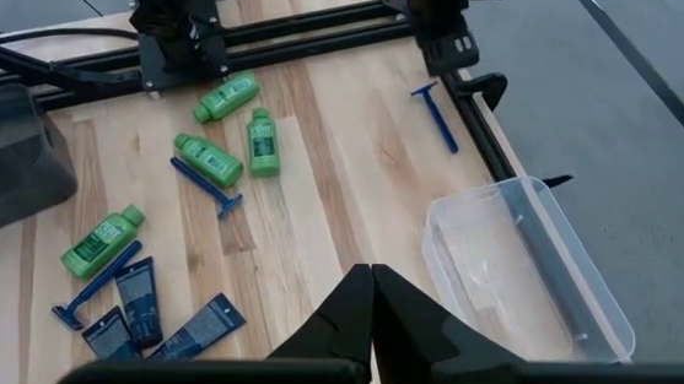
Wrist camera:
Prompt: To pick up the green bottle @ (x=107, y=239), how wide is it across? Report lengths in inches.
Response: 1.5 in

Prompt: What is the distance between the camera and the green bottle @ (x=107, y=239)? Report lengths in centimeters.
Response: 46.2 cm

